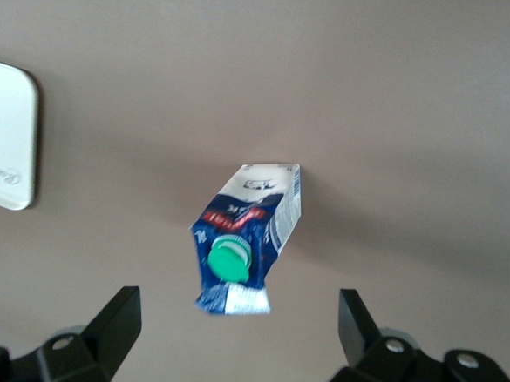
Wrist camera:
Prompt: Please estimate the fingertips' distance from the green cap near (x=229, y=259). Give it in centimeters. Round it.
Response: approx. 9 cm

